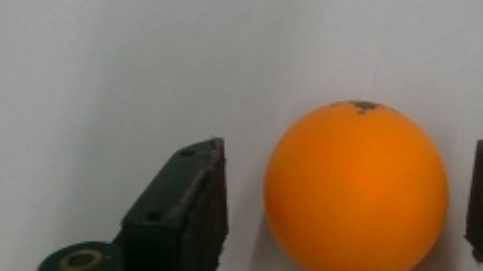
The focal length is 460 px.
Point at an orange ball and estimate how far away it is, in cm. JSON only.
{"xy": [354, 191], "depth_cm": 9.1}
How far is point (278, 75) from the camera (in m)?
0.139
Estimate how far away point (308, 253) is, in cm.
9.6
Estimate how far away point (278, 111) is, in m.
0.137
